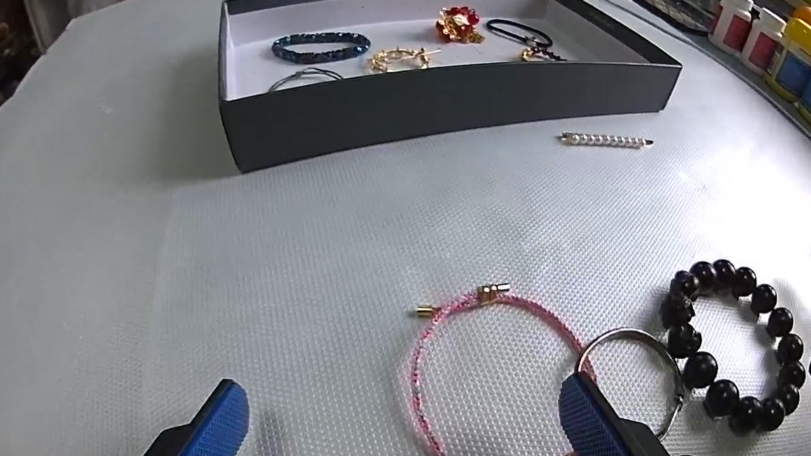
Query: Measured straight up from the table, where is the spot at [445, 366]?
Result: It's 0.000 metres up.
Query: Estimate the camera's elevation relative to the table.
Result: The camera is at 0.131 metres.
